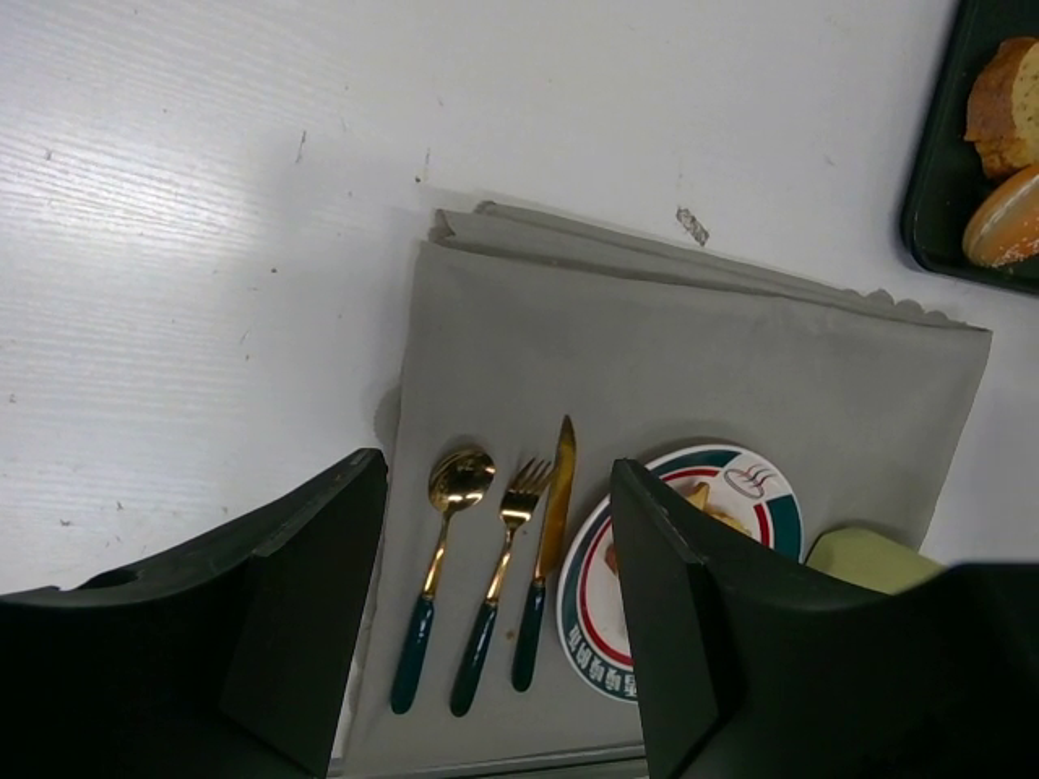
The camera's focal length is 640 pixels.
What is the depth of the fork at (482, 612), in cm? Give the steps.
Real size ≈ 17.8 cm
Endpoints: (450, 706), (536, 459)
Size in the image = √((536 − 450)² + (706 − 459)²) = 262 px
Distance from the camera = focal length × real size / size in the image = 640 × 17.8 / 262 = 43.5 cm
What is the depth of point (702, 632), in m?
0.07
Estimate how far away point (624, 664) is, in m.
0.46
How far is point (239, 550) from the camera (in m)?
0.09
